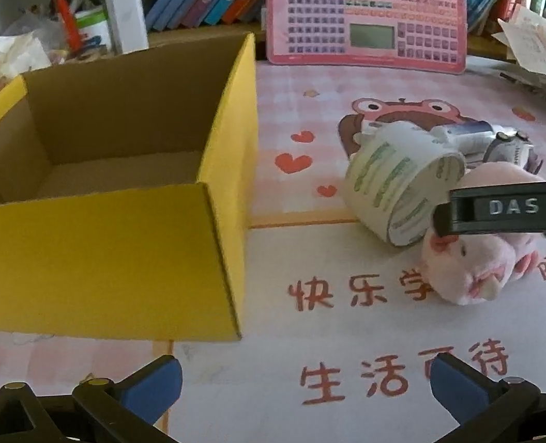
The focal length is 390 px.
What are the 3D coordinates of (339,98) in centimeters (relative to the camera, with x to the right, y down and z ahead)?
(7.9, -15.3, 46.0)

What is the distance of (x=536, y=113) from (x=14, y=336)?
67.0cm

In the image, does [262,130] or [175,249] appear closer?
[175,249]

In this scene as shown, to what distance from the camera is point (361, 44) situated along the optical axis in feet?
1.751

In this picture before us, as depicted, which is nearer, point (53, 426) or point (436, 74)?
point (53, 426)

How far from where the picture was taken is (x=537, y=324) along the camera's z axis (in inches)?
8.59

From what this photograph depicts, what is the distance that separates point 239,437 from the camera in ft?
0.599

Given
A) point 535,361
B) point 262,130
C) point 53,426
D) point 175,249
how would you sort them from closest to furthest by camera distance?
point 53,426 < point 175,249 < point 535,361 < point 262,130

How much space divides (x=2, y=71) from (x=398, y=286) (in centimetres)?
53.1

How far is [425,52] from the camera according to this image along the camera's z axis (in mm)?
534

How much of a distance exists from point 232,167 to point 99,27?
0.571 meters

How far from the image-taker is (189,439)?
0.596ft

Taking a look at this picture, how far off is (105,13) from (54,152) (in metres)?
0.372

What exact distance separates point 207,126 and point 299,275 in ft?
0.563

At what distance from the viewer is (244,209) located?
260 mm

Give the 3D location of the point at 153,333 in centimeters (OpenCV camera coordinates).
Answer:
(-7.3, 6.5, 21.8)

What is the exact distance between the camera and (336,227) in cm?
29.4

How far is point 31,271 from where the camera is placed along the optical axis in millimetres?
177

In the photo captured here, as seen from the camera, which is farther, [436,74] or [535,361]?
[436,74]

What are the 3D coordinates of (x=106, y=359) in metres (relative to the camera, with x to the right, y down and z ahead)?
(-0.107, 0.084, 0.218)

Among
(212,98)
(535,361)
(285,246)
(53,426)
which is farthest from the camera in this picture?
(212,98)

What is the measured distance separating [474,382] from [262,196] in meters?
0.247

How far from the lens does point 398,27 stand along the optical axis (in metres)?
0.522
